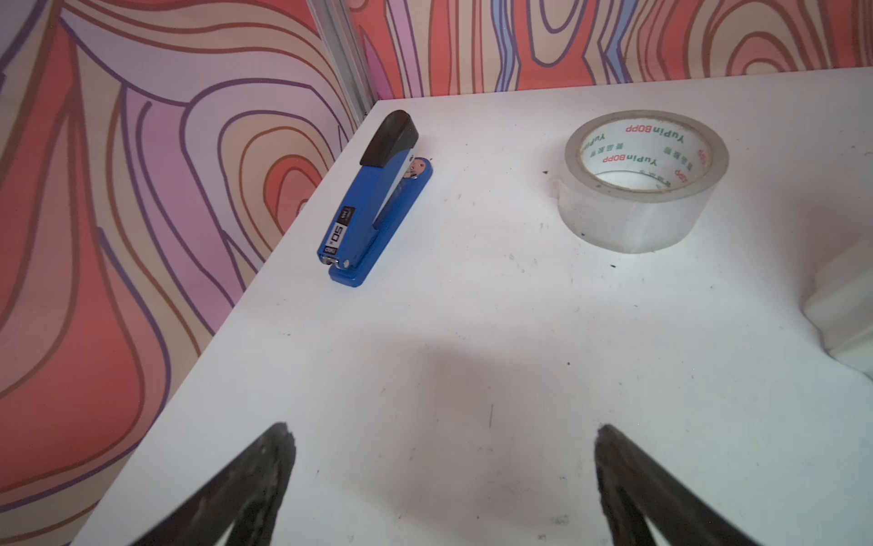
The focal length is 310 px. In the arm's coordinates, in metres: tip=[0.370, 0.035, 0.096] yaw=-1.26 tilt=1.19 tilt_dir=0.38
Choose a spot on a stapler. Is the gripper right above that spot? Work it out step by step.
Stapler: pixel (373, 203)
Spot straight below the gripper: (466, 485)
Gap right in the picture ≈ -0.062 m
Gap up in the picture ≈ 0.180 m
Picture right, in the arm's axes = (cos(yaw), sin(yaw)) = (cos(-1.26), sin(-1.26)) = (0.306, -0.952)
Picture up, in the arm's axes = (-sin(yaw), cos(yaw)) = (0.952, 0.306)
Move = gap right · picture right + gap up · picture up = -0.062 · (0.306, -0.952) + 0.180 · (0.952, 0.306) = (0.152, 0.114) m
Target = tip + move = (0.370, 0.035) + (0.152, 0.114) = (0.522, 0.149) m
Distance to move = √(0.152² + 0.114²) = 0.190 m
Lined up (within 0.02 m)? 0.190 ≥ 0.02, so no
